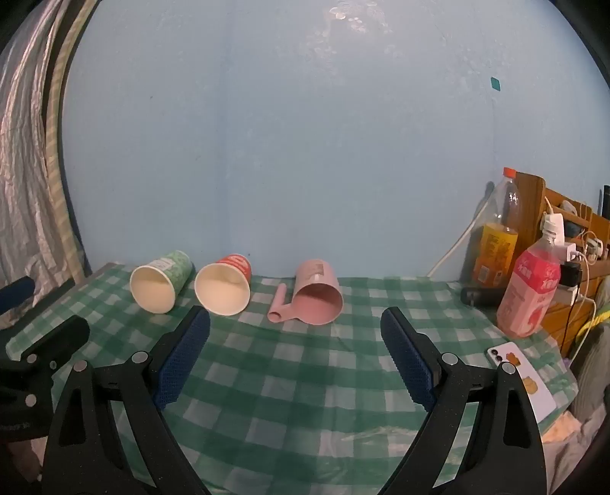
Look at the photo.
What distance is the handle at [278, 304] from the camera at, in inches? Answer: 13.8
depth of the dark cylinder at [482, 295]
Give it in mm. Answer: 334
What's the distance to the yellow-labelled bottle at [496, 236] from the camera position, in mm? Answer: 333
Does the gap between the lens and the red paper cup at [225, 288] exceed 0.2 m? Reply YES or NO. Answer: YES
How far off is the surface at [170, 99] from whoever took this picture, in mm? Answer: 347
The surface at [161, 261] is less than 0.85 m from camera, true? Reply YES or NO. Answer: YES
